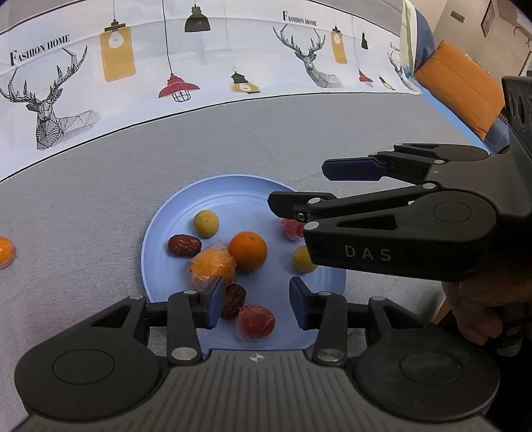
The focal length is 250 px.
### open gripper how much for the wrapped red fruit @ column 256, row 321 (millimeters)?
roughly 32 millimeters

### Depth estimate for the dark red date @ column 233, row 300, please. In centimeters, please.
roughly 20.7 centimeters

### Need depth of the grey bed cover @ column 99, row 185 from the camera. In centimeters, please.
roughly 26.4 centimeters

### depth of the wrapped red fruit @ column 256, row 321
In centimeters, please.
roughly 19.1 centimeters

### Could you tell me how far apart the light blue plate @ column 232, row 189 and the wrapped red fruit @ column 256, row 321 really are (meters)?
roughly 0.153 meters

